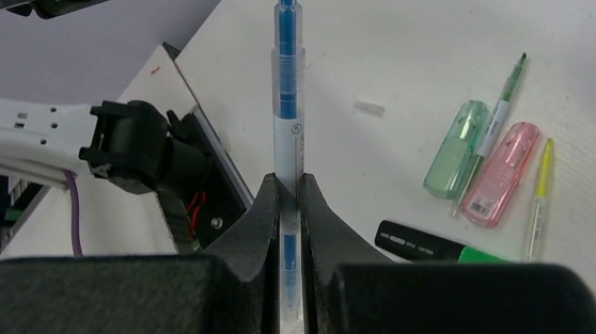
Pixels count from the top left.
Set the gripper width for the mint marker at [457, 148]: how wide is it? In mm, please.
25

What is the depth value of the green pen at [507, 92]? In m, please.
0.335

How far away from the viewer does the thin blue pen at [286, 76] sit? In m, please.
0.122

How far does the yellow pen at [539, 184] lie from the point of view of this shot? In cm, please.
29.7

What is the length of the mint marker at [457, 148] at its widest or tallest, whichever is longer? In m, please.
0.086

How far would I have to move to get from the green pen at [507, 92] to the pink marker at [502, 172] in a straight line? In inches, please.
2.7

